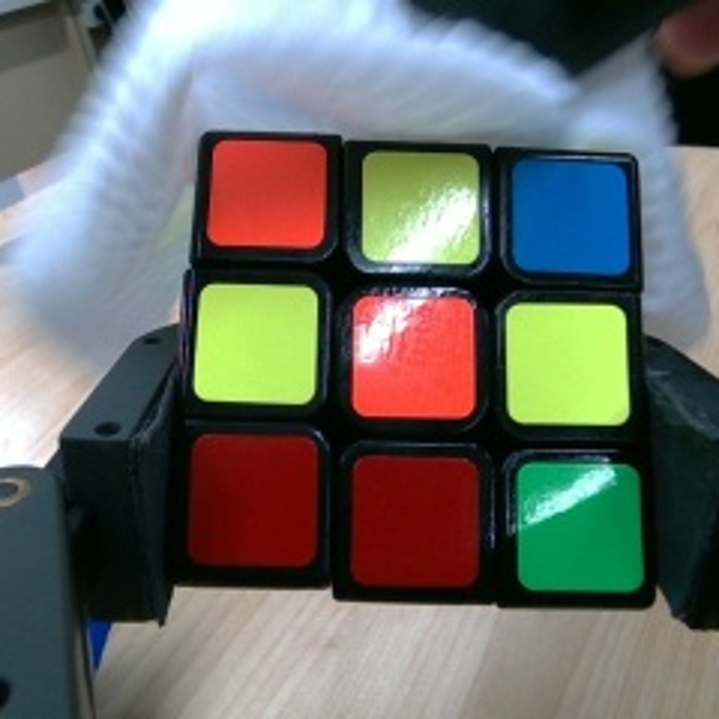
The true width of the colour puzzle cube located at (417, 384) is 5.7 centimeters.
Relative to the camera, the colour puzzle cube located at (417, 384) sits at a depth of 8.0 centimeters.
